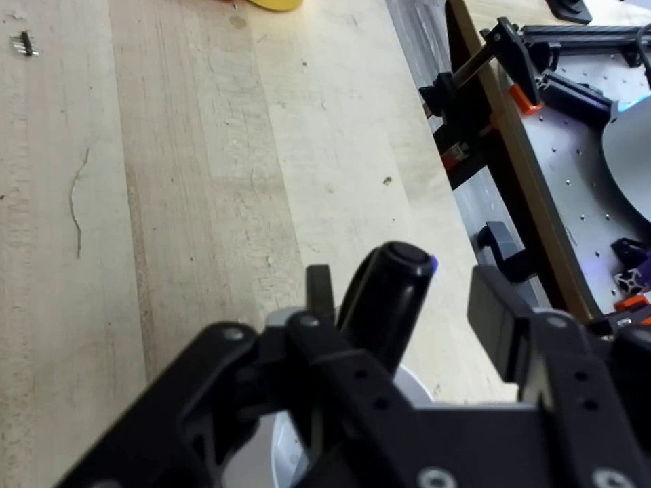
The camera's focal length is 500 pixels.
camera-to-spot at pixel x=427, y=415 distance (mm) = 95
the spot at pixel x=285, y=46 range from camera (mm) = 361
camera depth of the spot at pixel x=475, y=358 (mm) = 318
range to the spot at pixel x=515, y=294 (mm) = 146
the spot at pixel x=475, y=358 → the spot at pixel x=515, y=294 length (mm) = 187
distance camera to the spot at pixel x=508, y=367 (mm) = 140
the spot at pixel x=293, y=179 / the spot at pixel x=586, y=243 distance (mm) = 335
